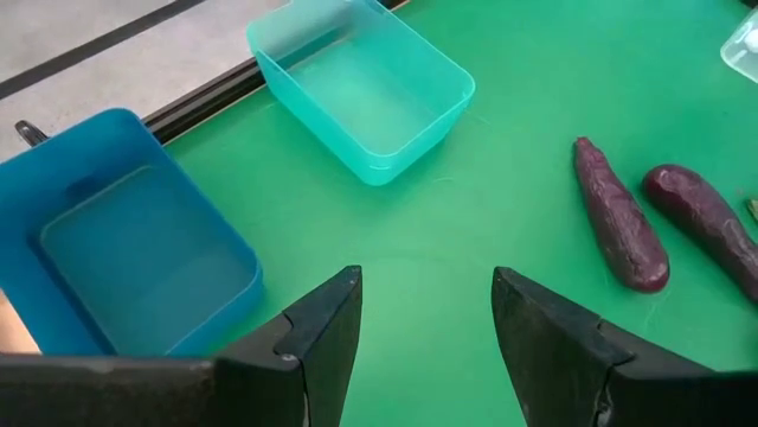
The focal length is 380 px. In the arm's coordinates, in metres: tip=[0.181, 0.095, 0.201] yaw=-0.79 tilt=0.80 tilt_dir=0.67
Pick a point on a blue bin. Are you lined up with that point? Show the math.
Blue bin: pixel (132, 250)
Going straight down, the gripper lands at: (366, 356)
Gap right in the image ≈ -0.187 m
Gap up in the image ≈ 0.076 m
Image right, in the arm's axes = (cos(yaw), sin(yaw)) = (cos(-0.79), sin(-0.79)) = (0.704, -0.710)
Image up, in the arm's axes = (-sin(yaw), cos(yaw)) = (0.710, 0.704)
Move = gap right × image right + gap up × image up = -0.187 × (0.704, -0.710) + 0.076 × (0.710, 0.704) = (-0.078, 0.186) m
Target = tip + move = (0.181, 0.095) + (-0.078, 0.186) = (0.103, 0.281) m
Length of the move = √((-0.078)² + 0.186²) = 0.202 m
Lined up (within 0.02 m)? 0.202 ≥ 0.02, so no
